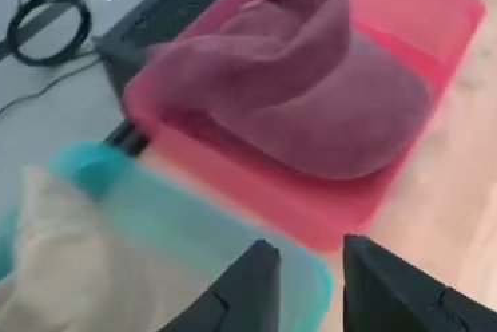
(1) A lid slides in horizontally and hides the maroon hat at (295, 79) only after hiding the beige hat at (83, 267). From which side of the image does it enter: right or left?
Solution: Left
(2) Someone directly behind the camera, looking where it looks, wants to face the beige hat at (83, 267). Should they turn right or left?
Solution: Left
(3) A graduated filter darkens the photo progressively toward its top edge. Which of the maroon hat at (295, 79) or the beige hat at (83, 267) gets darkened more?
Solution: The maroon hat
